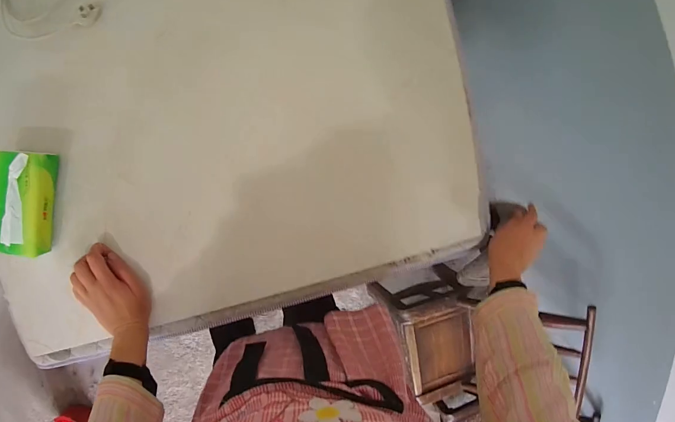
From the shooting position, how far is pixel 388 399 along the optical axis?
342 mm

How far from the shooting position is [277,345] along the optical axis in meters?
0.505

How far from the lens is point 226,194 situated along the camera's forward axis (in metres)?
0.461

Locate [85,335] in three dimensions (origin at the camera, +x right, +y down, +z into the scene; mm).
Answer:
(-392, 178, 439)

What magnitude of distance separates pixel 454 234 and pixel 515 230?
0.104 metres

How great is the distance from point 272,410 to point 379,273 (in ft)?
1.101

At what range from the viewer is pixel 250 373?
0.410 meters

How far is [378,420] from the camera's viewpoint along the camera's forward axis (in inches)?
9.46

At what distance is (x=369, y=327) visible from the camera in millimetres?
553

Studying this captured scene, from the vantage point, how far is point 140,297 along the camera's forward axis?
42.2 cm

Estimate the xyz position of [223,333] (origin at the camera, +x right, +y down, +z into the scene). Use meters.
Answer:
(-0.364, 0.381, 1.066)

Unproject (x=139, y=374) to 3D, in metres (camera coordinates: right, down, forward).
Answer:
(-0.246, 0.194, 0.367)

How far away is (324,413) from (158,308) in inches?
12.72

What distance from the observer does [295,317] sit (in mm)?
820

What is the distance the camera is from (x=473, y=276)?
2.019 ft
